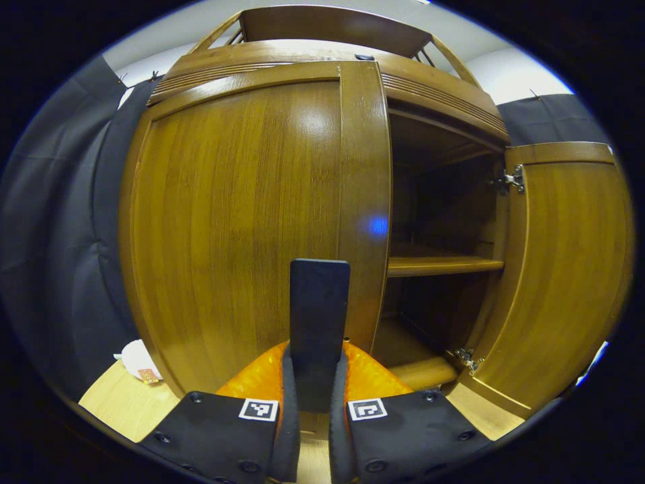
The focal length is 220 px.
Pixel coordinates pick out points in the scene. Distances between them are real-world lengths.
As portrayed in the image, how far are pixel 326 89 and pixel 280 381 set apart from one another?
185mm

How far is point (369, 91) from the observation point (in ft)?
0.344

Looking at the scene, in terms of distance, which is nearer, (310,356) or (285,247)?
(310,356)

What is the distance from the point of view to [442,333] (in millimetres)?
394

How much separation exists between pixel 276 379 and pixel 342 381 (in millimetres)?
30

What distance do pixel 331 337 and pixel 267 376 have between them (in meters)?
0.038

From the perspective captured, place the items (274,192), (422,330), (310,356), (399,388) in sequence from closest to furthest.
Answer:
(399,388) < (310,356) < (274,192) < (422,330)

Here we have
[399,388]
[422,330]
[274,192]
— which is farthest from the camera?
[422,330]

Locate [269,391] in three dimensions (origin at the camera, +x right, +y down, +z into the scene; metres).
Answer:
(-0.021, 0.071, 0.067)

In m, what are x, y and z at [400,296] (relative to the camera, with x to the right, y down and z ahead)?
(0.235, 0.181, 0.593)

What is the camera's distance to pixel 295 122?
11.0 cm

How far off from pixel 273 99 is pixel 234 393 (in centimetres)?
17.6

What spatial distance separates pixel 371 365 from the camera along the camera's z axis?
0.290 ft

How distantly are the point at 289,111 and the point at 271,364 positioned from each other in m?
0.161

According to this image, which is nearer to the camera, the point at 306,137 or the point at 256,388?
the point at 256,388

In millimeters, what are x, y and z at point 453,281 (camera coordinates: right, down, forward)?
(284, 94, 395)

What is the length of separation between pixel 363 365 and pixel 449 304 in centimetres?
41.1

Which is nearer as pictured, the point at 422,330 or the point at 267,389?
the point at 267,389

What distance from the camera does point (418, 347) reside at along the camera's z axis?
425 millimetres

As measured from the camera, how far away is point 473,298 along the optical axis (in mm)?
328

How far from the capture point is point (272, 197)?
0.372ft

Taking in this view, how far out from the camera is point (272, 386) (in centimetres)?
7.1

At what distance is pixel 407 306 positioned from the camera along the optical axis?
0.563 m
